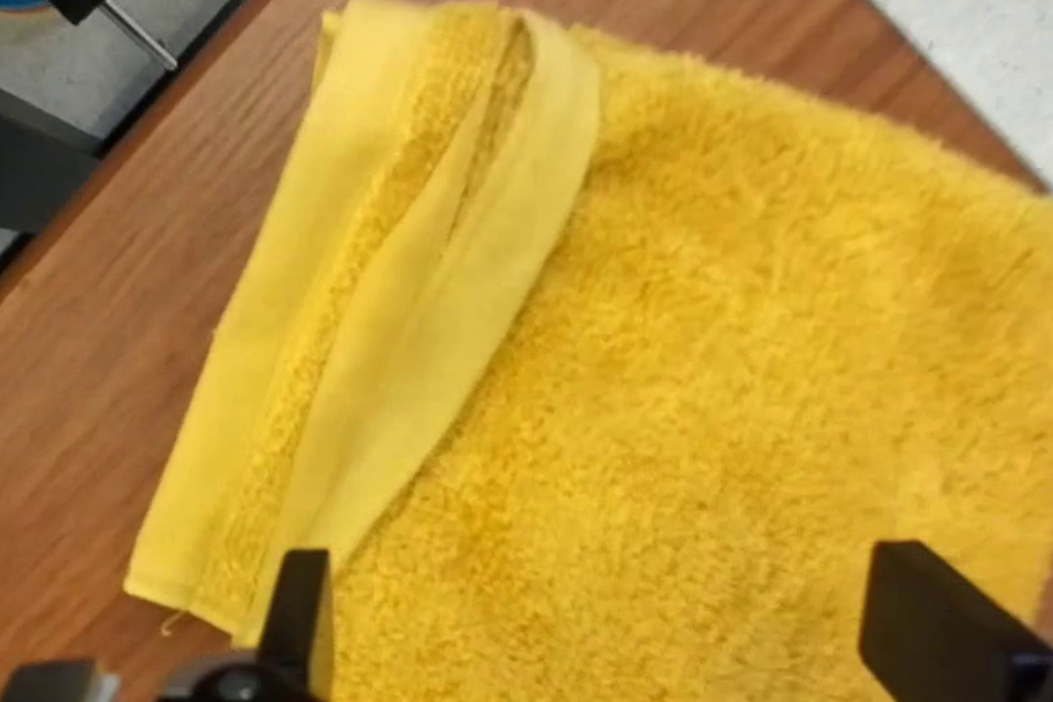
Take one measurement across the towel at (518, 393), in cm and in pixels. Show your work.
Physical size ≈ 17.9 cm
Endpoints: (236, 291), (1043, 583)
Apparent size = √((1043 − 236)² + (583 − 291)²) = 858 px
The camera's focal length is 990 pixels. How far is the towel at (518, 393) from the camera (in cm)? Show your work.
Distance = focal length × physical size ÷ apparent size = 990 × 17.9 ÷ 858 = 20.7 cm
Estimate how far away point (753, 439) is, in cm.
20.4
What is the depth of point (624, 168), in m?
0.195
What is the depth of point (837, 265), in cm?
19.7
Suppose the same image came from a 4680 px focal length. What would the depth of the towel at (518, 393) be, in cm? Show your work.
Distance = focal length × physical size ÷ apparent size = 4680 × 17.9 ÷ 858 = 97.6 cm
